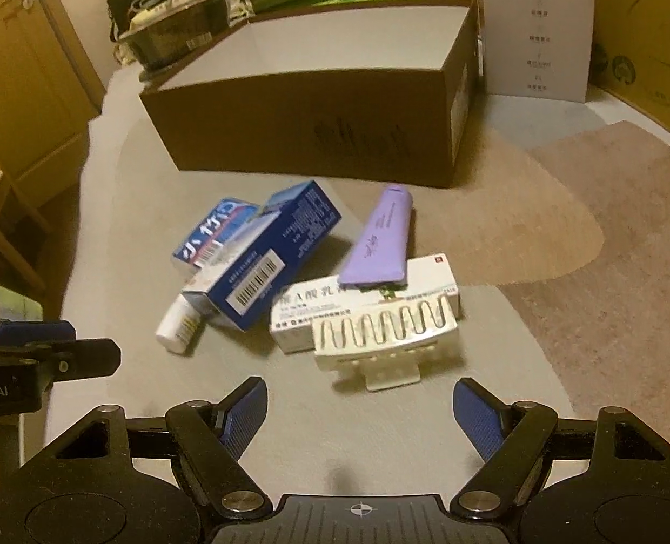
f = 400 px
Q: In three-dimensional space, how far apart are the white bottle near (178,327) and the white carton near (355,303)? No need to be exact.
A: 14 cm
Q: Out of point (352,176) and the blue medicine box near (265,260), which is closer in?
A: the blue medicine box near (265,260)
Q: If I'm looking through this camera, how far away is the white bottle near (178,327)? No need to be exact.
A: 29 cm
